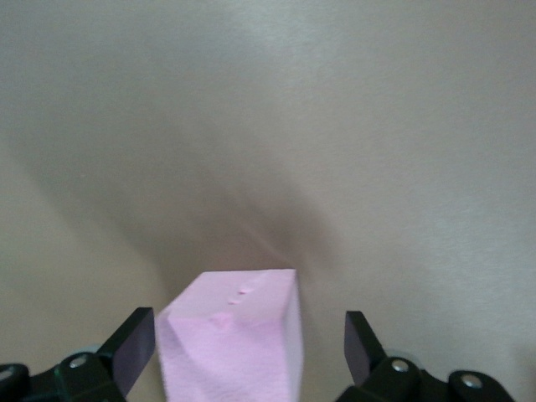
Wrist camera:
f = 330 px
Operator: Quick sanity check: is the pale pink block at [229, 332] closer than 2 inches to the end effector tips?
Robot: Yes.
